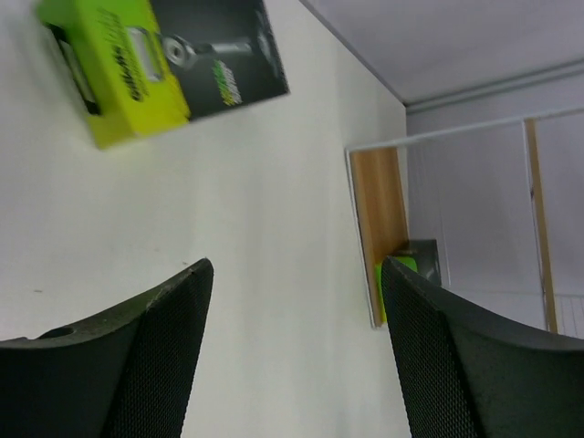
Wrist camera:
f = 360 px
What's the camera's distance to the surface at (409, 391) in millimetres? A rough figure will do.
That's 113 millimeters.
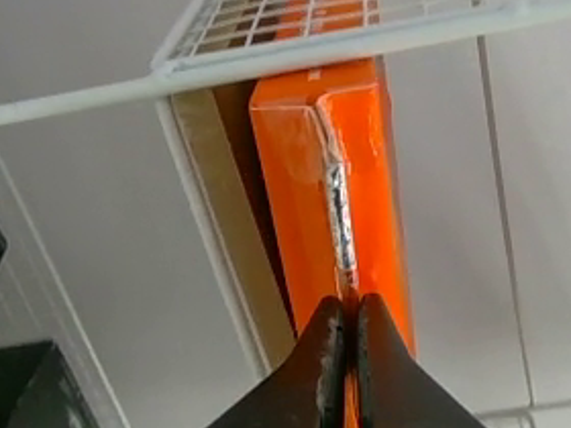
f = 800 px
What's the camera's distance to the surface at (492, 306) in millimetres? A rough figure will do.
That's 500 millimeters.
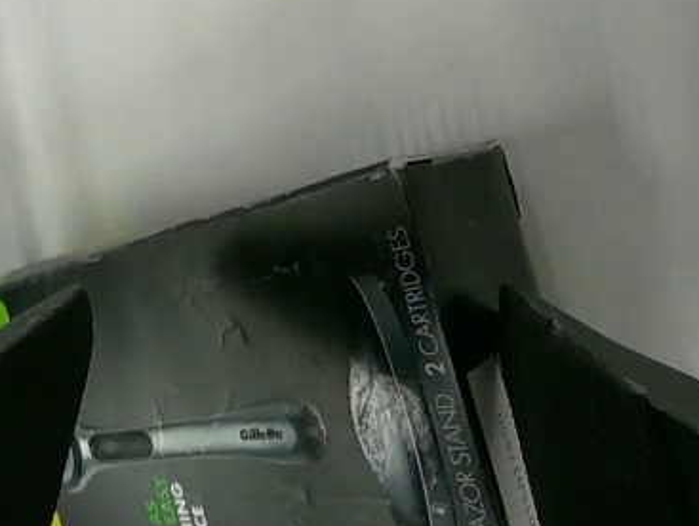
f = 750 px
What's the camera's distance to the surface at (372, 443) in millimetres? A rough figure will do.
That's 153 millimeters.
